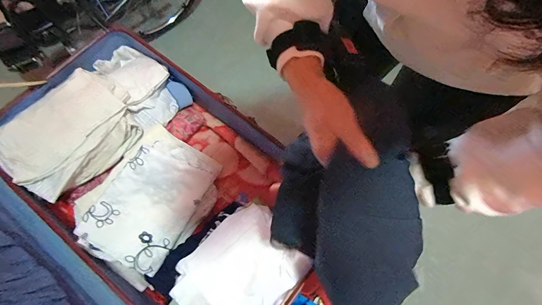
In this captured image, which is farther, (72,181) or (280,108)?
(280,108)

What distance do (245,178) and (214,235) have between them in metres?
0.18

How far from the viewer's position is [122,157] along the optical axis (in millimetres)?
661

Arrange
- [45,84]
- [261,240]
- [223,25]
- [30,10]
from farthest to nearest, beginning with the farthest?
[223,25] → [30,10] → [45,84] → [261,240]

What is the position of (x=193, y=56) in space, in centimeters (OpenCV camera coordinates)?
(-45.7, -56.4, 164.8)

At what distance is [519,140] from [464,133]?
0.197 ft

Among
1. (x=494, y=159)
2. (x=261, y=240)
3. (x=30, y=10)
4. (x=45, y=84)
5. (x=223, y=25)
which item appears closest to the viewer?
(x=494, y=159)

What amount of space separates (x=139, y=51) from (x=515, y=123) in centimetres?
80.4

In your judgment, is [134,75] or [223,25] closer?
[134,75]

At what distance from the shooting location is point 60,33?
120.7cm

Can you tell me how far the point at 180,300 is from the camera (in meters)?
0.50

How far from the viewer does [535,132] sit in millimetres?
298

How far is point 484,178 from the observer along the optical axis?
1.055 feet

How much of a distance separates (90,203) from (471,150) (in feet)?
2.25

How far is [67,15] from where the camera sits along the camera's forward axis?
1.18 meters

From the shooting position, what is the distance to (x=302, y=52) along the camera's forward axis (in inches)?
11.70

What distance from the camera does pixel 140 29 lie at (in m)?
1.45

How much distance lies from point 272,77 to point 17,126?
3.845 ft

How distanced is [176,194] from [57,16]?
3.596 feet

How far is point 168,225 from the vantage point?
1.980 feet

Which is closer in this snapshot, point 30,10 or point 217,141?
point 217,141

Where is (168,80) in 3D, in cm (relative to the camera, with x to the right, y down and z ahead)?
(-26.6, -18.4, 71.8)

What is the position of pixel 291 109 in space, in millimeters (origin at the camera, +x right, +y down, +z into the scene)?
(103, -225, 1471)
